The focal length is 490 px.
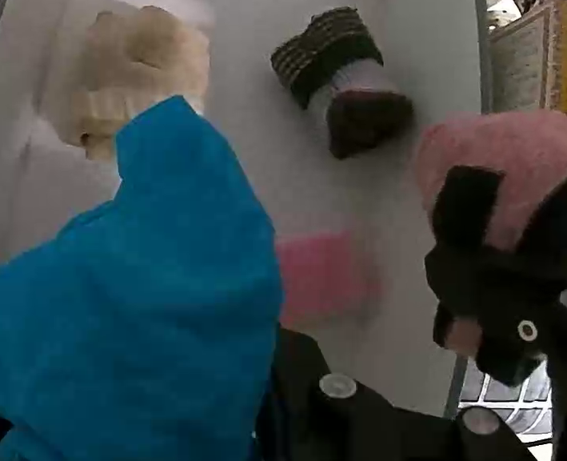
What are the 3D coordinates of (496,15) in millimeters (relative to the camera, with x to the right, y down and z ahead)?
(141, -126, 269)

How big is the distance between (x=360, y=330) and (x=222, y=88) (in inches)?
5.99

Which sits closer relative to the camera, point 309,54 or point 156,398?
point 156,398

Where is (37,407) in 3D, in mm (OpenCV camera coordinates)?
(-34, 27, 61)

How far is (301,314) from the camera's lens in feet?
0.842

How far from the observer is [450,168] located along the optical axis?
118mm

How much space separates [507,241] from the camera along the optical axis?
0.108m

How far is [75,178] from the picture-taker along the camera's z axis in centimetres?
23.0

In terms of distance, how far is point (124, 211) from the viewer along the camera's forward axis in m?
0.088

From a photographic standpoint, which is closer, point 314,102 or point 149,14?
point 149,14

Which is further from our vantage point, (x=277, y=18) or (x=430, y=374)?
(x=277, y=18)

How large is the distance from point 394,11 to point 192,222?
0.253 m

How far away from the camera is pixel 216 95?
25.3cm

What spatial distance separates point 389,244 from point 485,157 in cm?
15.3

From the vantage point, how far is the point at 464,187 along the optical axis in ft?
0.372

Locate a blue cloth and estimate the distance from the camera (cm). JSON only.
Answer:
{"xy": [129, 306], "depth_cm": 7.2}

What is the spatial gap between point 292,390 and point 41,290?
4.6 cm

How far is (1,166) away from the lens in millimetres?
180
